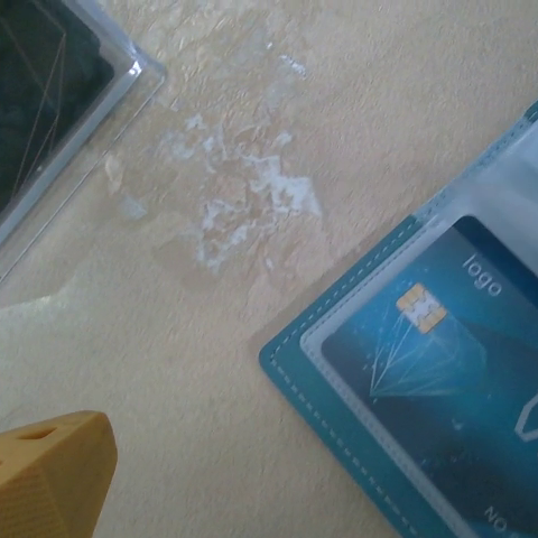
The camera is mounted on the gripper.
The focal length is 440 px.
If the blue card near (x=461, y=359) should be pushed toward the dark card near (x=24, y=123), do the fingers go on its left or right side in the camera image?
Right.
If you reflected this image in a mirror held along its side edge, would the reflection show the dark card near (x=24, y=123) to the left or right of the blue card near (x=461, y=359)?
Right.
